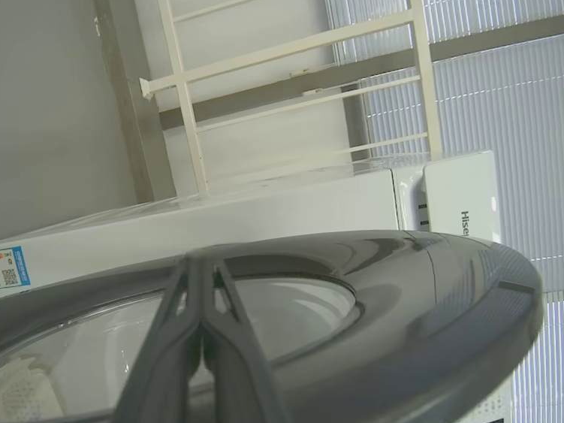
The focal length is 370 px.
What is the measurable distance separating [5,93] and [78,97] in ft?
0.840

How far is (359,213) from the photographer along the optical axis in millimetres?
474

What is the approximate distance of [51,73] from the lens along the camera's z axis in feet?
2.574

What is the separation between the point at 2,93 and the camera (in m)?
0.626

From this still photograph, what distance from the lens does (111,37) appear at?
102.2cm

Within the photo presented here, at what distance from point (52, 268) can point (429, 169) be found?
53.5 cm

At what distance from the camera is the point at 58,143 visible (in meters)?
0.774

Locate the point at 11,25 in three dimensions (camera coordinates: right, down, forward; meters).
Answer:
(-0.570, -0.398, 0.664)

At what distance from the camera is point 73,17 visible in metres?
0.902

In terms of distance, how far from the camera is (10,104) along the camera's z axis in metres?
0.643

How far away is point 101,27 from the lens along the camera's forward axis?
1.023 meters

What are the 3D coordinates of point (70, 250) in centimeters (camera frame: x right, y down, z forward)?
(-31.2, 6.0, 49.8)

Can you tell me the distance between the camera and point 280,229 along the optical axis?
1.574ft

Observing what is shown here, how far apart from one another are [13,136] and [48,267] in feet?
1.072

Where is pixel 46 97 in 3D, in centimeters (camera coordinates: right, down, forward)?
(-54.2, -26.5, 75.1)
